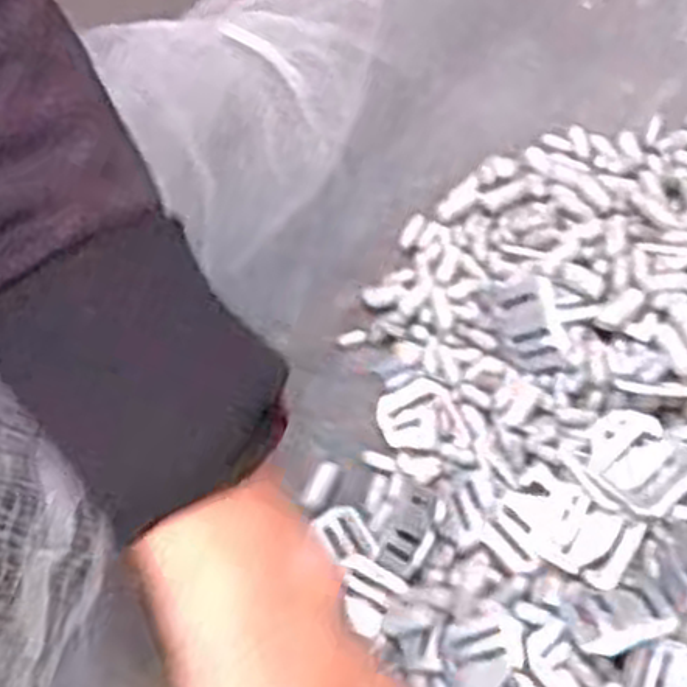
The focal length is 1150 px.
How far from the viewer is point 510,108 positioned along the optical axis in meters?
0.508

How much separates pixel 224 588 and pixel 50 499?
0.251ft

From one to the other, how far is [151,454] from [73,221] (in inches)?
2.69

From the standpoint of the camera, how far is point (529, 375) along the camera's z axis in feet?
1.441

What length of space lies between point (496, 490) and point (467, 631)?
5.6cm

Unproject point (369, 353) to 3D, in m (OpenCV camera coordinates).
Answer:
(0.011, 0.004, 0.487)

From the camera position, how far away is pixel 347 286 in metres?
0.507

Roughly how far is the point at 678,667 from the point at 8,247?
0.237m

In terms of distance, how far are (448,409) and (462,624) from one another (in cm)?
9.6

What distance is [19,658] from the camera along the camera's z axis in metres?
0.329

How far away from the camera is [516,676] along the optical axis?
0.389m

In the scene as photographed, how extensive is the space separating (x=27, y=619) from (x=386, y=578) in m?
0.145

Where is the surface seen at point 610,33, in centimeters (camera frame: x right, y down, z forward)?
(11.8, -13.7, 50.8)

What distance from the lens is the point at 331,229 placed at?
1.554 ft

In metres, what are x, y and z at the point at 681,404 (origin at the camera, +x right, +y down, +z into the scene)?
(0.120, 0.022, 0.399)

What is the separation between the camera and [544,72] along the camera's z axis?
0.510 m

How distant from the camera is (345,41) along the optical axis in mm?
457

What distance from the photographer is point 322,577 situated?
304 millimetres
